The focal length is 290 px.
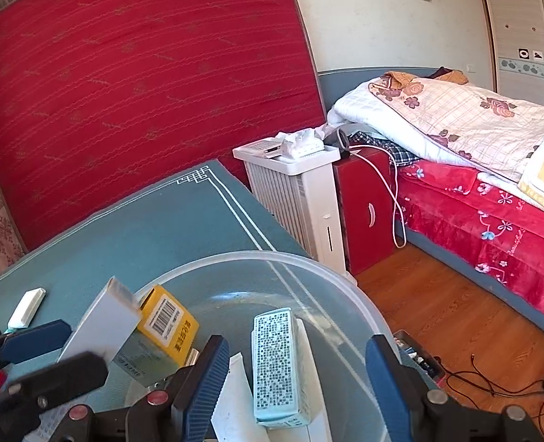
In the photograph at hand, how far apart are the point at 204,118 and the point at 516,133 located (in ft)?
4.520

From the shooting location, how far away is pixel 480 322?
2.688 ft

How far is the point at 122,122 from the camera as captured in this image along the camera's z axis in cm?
109.5

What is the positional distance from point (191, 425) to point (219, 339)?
0.147 feet

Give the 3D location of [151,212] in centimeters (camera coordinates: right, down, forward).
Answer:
(-21.1, -2.0, 47.4)

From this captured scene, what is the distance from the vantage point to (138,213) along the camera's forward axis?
49.3cm

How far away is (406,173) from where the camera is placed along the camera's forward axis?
3.894ft

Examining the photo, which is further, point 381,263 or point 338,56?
point 338,56

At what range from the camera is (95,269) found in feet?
1.170

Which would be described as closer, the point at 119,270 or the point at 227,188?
the point at 119,270

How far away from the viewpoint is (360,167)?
1007 millimetres

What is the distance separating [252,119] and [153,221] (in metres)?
1.060

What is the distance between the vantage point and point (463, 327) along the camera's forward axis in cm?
82.7

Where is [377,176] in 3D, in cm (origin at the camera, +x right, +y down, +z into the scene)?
(40.7, -18.3, 106.4)

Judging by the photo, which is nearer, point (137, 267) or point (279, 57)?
point (137, 267)

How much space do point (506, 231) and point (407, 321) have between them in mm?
516

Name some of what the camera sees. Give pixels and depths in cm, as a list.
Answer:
- yellow box [166, 327]: 15.2 cm
- teal patterned box [274, 363]: 13.4 cm
- white heater [302, 200]: 95.6 cm

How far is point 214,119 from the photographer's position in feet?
4.217
